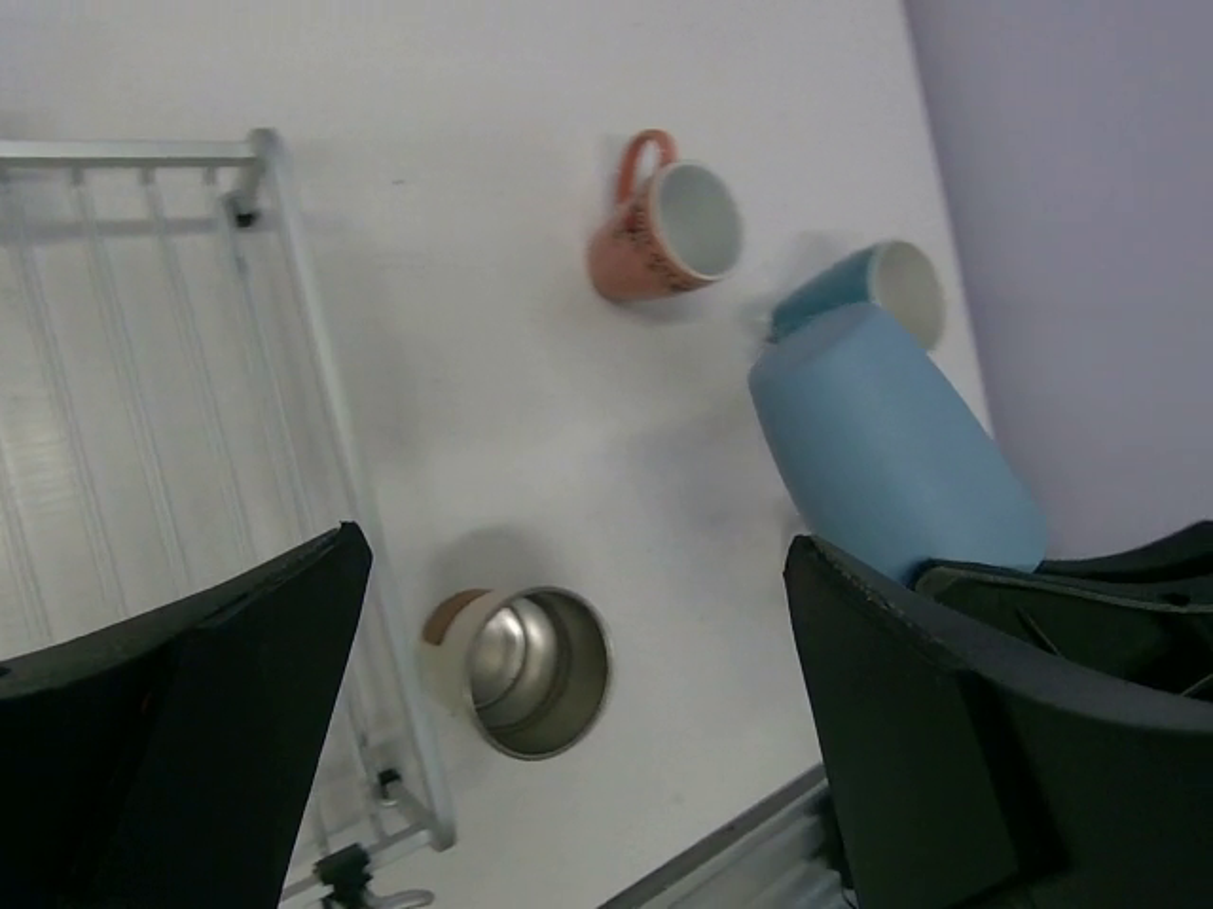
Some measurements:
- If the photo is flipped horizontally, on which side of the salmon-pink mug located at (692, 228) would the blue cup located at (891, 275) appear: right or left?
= left
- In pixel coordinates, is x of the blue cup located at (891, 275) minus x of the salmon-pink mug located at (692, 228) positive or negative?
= positive
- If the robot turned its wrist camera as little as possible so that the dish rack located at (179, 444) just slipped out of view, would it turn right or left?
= right
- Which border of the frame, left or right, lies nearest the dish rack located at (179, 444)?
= left
